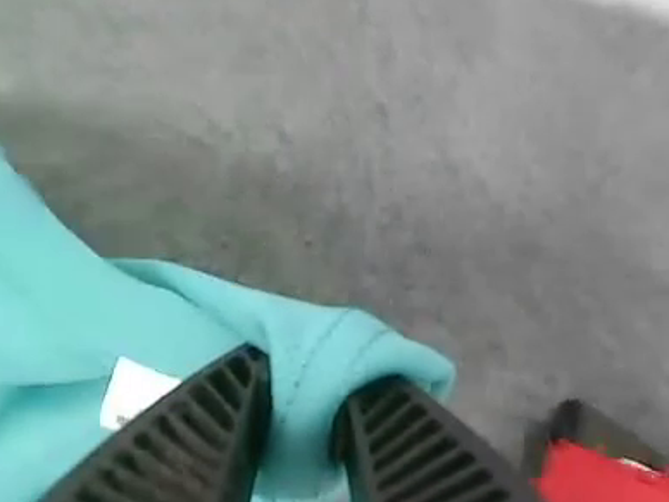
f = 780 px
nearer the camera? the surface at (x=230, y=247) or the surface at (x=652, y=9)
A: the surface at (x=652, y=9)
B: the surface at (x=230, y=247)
B: the surface at (x=230, y=247)
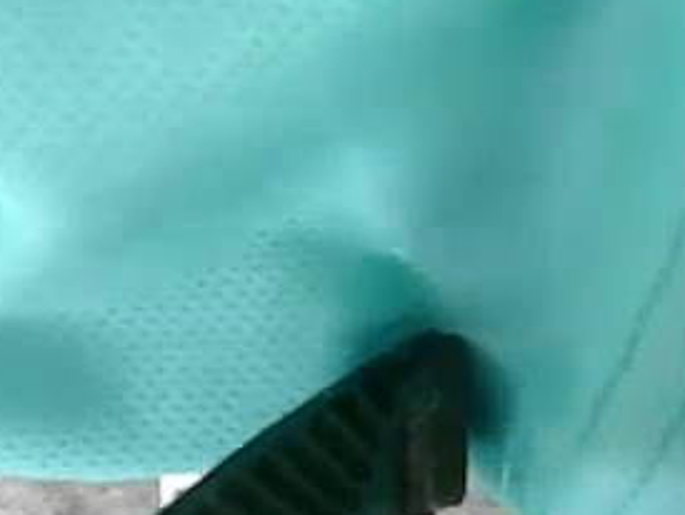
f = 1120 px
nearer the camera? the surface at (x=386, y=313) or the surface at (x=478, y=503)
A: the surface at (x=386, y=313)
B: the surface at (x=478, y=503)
A: the surface at (x=386, y=313)
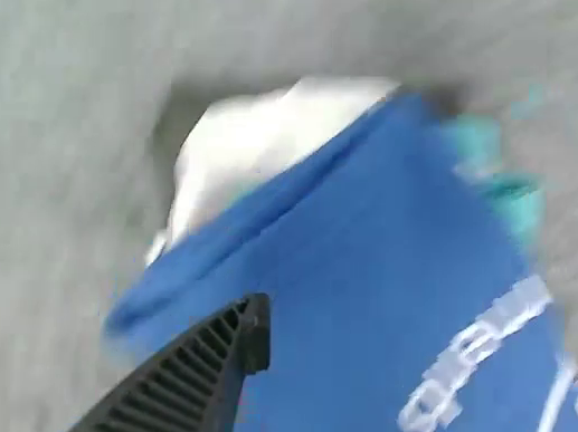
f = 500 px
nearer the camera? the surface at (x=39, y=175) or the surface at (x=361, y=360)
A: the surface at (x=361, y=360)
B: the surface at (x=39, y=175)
A: the surface at (x=361, y=360)
